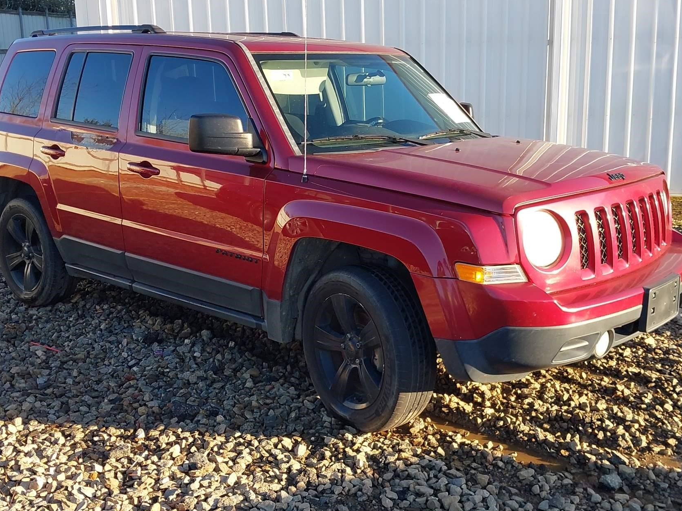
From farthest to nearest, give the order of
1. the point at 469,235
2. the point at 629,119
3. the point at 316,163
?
the point at 629,119
the point at 316,163
the point at 469,235

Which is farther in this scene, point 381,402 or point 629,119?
point 629,119

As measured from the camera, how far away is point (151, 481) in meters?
3.78

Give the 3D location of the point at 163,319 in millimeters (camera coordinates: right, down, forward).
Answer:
(-1275, 458, 5863)

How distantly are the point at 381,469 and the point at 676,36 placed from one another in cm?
726

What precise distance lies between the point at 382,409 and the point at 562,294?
3.38 feet

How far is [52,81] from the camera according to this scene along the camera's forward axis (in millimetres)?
5742

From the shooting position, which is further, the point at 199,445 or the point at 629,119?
the point at 629,119

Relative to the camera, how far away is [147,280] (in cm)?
519

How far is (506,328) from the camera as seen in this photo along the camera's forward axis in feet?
11.4

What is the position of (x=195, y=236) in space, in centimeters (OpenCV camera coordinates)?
(-84, -11, 472)

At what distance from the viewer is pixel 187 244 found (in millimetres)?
4784

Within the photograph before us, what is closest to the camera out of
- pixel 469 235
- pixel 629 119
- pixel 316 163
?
pixel 469 235

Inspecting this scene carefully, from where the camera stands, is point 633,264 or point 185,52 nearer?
point 633,264

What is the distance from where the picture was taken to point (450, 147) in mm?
4479

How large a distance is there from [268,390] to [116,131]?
1.92 meters

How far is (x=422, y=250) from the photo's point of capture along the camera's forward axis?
11.9 ft

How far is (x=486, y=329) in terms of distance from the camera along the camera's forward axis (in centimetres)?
352

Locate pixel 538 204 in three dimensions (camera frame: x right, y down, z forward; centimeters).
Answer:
(88, -23, 359)

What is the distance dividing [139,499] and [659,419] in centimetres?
262

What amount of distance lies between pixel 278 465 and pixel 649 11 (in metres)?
7.48

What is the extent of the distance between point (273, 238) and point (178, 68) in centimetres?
135

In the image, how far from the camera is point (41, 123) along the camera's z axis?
5786 millimetres
